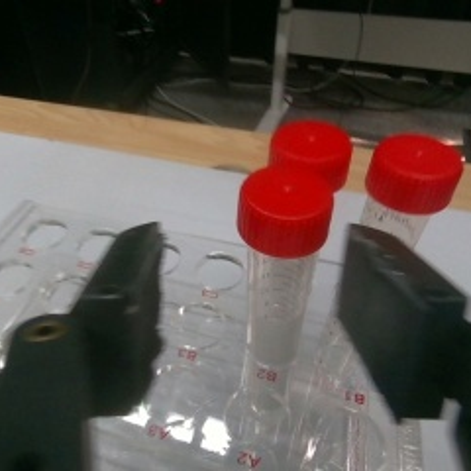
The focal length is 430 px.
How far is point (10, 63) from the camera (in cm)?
141.2
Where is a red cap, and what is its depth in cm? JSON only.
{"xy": [417, 167], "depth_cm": 9.9}
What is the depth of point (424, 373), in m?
0.067
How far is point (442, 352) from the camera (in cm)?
6.6
